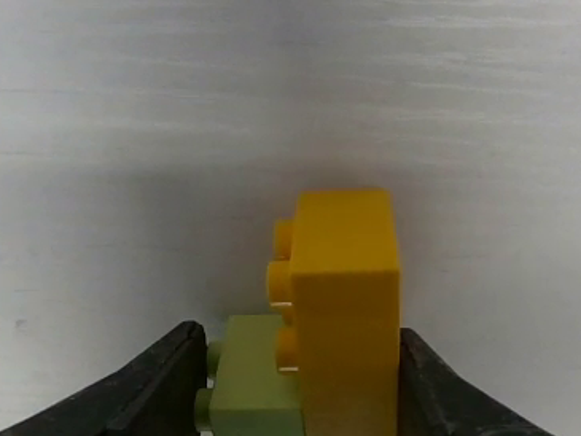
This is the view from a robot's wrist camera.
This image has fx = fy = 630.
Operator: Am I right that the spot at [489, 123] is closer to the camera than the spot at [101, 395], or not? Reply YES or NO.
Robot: NO
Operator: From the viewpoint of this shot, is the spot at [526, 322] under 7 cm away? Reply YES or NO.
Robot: NO
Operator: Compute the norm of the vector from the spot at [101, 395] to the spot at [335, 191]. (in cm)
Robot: 6.3 cm
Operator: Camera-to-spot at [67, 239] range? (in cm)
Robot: 14.4 cm
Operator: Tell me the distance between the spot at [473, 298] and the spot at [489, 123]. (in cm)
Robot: 4.4 cm
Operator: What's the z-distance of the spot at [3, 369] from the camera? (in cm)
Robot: 16.3 cm
